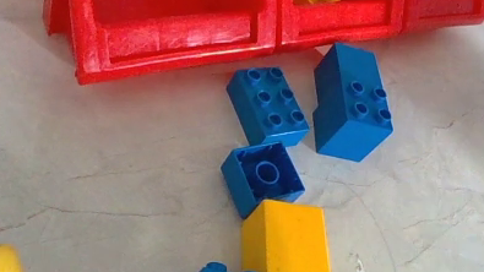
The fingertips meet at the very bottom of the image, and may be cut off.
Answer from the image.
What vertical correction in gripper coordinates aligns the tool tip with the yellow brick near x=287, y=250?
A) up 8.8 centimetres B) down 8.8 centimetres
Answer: B) down 8.8 centimetres
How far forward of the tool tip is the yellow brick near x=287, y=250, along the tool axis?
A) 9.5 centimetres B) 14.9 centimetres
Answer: A) 9.5 centimetres
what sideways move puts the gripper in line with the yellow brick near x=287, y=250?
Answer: Right 1.2 centimetres
